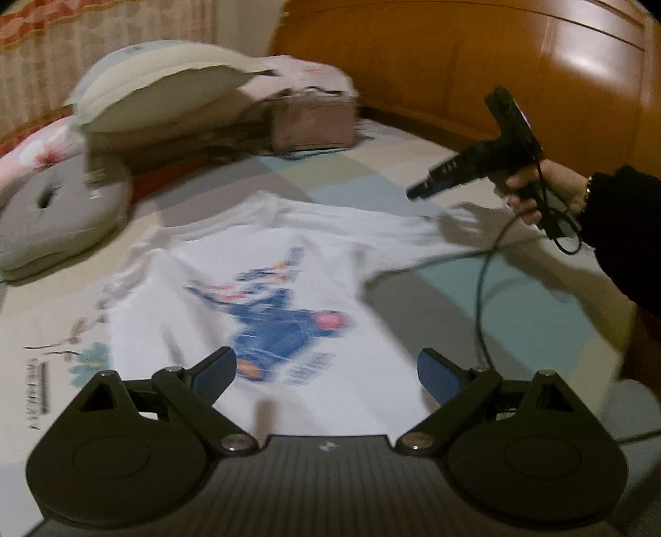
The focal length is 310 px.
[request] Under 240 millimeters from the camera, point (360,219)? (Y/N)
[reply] N
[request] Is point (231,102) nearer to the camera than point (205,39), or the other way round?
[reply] point (231,102)
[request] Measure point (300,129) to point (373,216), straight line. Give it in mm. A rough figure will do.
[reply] 343 millimeters
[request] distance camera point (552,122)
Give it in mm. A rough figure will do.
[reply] 493 millimeters
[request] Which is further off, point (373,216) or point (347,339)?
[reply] point (373,216)
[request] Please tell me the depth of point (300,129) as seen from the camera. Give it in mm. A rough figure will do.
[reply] 643 millimeters
